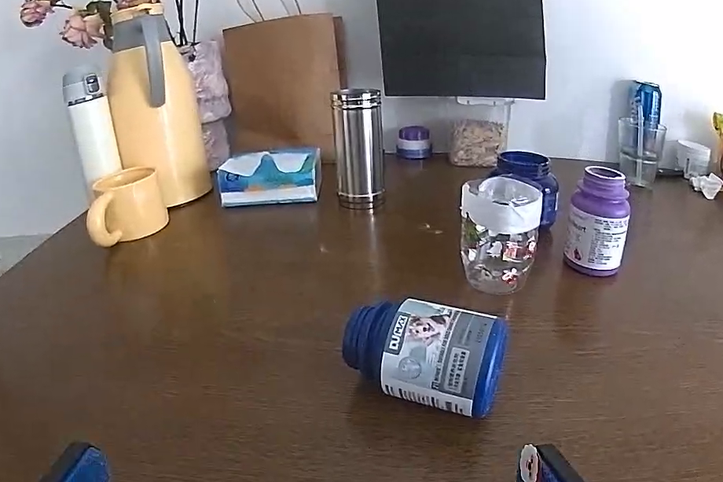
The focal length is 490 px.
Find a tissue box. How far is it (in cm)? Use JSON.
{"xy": [269, 178], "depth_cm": 61.5}
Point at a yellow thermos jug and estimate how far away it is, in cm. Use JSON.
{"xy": [158, 113], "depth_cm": 61.4}
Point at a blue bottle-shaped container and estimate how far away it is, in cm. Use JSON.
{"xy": [429, 357], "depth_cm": 27.3}
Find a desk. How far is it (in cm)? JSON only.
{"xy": [174, 373], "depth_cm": 36.1}
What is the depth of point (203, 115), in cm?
76.8
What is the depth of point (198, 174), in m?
0.694
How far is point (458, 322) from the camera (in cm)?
27.4
